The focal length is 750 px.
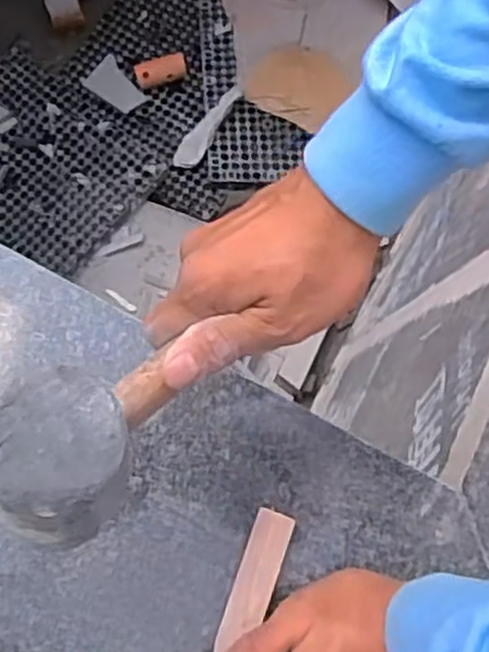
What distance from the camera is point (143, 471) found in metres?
0.451

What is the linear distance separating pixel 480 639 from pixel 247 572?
140mm

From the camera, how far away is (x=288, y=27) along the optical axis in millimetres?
1688

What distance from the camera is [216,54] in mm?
1713

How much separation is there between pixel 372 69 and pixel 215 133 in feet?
4.570

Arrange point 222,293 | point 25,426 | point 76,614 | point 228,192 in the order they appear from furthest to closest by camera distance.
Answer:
point 228,192, point 76,614, point 222,293, point 25,426

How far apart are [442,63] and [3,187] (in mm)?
1455

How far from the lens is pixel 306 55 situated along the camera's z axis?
66.18 inches

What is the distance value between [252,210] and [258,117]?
1.401 m

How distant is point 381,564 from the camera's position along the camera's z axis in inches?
17.64

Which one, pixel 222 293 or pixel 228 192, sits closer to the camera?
pixel 222 293

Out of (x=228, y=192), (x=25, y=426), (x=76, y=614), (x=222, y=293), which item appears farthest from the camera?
(x=228, y=192)

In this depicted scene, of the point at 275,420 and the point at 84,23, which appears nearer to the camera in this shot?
the point at 275,420

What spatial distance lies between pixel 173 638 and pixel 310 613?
83mm

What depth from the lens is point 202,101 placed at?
1.690 meters

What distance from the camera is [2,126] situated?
1645 millimetres

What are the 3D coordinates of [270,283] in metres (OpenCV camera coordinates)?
(0.011, -0.018, 0.324)

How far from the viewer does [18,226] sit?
1.580 metres

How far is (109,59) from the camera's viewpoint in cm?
171.0

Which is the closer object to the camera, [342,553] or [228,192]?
[342,553]

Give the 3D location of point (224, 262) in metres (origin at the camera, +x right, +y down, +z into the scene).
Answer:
(-0.009, -0.028, 0.327)

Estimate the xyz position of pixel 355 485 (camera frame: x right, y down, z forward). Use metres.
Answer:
(0.065, 0.094, 0.457)

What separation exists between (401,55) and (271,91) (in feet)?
4.751
